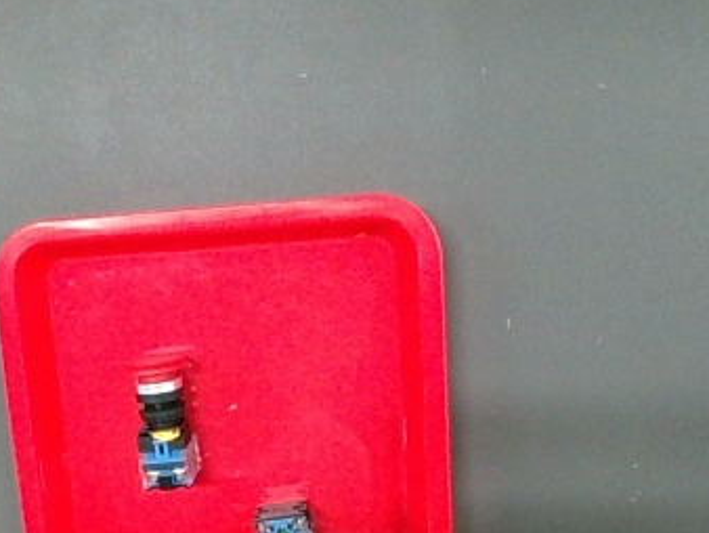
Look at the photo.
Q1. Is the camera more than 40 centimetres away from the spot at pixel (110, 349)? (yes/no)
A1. yes

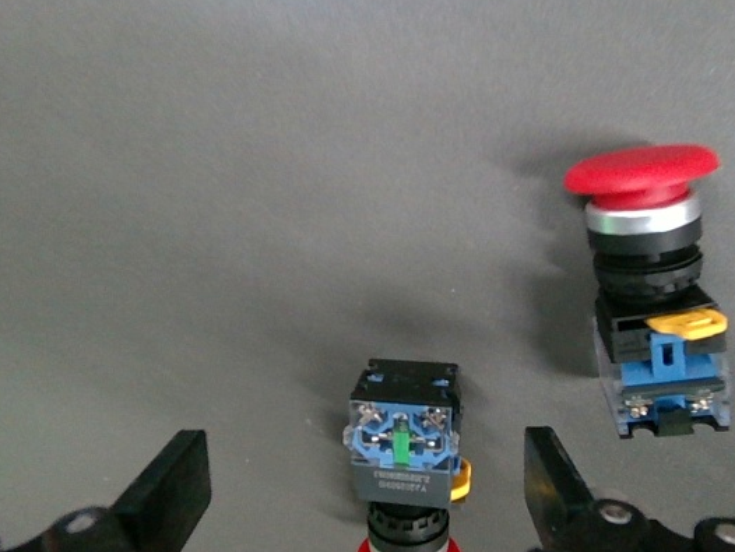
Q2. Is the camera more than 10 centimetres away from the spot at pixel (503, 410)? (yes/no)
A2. yes

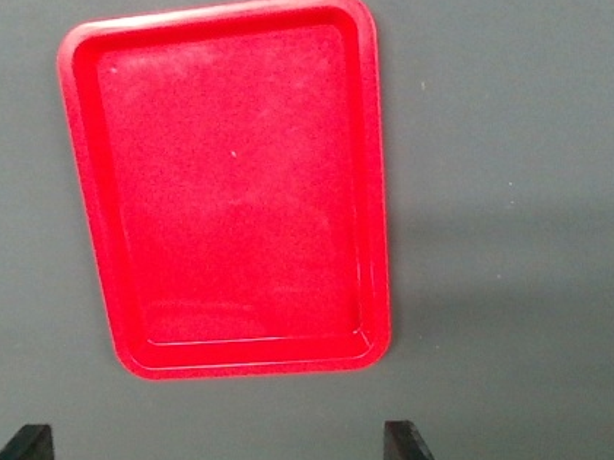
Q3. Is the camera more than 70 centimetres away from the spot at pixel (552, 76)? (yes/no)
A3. no

